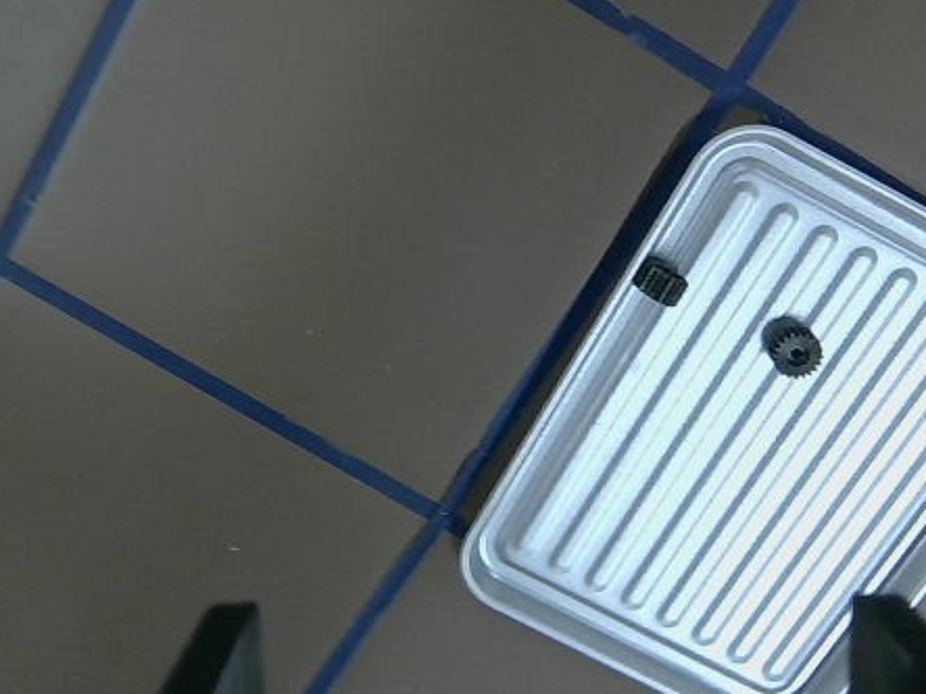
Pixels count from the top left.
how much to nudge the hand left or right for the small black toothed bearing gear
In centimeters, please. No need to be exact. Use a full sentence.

Compared with the fingertips, the small black toothed bearing gear sits off to the side by 12cm right.

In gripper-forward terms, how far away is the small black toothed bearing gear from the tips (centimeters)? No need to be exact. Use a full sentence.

The small black toothed bearing gear lies ahead of the gripper tips, along the gripper axis, by 26cm.

